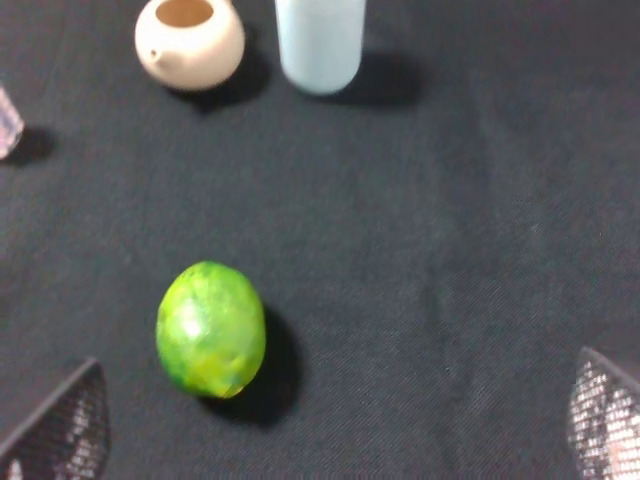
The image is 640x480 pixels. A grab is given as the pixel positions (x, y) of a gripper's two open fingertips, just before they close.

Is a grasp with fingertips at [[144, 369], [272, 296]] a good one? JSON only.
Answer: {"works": true}

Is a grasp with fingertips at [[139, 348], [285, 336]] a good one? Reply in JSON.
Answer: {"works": true}

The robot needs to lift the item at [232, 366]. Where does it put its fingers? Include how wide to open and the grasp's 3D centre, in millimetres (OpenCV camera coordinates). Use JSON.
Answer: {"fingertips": [[144, 333], [283, 334]], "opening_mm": 83, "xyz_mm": [-62, 53, 360]}

